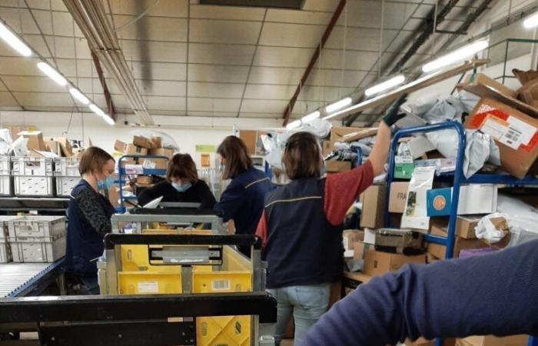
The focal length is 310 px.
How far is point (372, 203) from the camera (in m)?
2.352
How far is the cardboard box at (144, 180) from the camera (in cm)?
544.9
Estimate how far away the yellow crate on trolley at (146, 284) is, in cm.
110.0
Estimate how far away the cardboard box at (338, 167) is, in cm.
327.5
